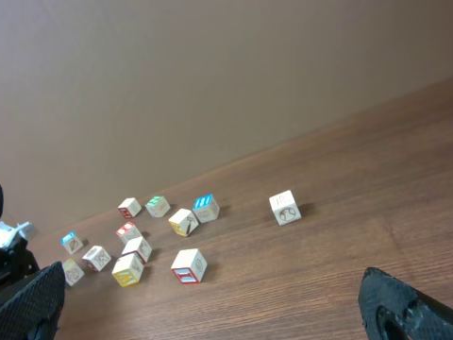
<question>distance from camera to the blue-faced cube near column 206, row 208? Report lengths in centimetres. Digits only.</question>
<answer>47.4</answer>
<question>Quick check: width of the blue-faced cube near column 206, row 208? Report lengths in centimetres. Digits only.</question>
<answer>3.5</answer>
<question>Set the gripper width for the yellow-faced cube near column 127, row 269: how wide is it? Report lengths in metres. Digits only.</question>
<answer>0.041</answer>
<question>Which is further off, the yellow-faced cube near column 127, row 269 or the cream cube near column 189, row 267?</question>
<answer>yellow-faced cube</answer>
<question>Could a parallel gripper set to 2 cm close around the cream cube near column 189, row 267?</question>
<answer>No.</answer>
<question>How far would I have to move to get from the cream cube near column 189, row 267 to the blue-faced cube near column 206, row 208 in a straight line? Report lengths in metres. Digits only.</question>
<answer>0.125</answer>
